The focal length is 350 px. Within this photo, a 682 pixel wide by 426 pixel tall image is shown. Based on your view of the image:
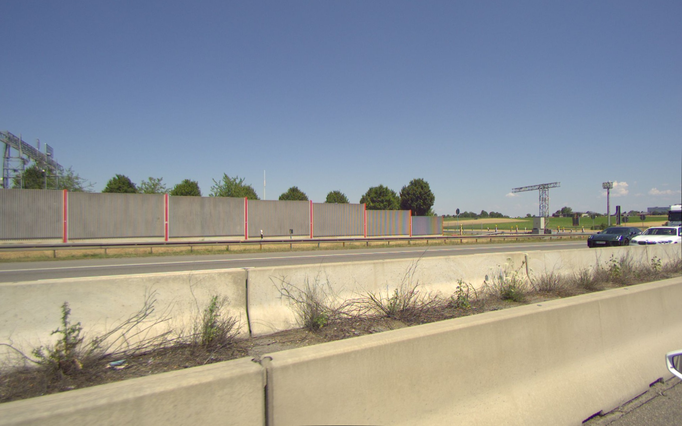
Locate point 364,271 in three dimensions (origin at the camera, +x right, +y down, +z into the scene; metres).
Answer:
(0.32, 0.84, 5.43)

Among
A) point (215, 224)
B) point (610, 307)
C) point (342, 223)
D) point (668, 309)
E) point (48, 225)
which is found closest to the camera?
point (610, 307)

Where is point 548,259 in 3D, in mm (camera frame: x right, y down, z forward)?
(4693, 971, 8023)

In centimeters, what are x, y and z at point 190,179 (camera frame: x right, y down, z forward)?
(-3187, -721, 7266)

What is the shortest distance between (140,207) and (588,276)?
88.2ft

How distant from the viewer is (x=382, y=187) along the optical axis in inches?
2232

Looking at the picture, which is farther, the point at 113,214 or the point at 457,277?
the point at 113,214

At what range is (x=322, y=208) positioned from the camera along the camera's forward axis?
33.1 meters

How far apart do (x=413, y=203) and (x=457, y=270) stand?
64199 millimetres

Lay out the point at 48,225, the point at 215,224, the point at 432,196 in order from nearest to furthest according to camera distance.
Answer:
1. the point at 48,225
2. the point at 215,224
3. the point at 432,196

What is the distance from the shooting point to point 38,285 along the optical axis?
827cm

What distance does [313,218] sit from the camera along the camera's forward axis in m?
32.5

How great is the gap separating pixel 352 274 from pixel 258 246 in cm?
1707

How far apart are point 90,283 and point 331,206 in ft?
84.3

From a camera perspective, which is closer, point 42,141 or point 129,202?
point 129,202

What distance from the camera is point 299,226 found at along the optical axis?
3177cm

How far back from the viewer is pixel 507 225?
54.6 meters

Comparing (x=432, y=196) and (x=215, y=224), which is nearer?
(x=215, y=224)

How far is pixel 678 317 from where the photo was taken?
13.0 feet

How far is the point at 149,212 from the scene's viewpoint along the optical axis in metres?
25.7

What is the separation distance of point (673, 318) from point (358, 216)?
31.2 meters

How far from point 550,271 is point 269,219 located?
25.1 metres

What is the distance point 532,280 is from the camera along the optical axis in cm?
738
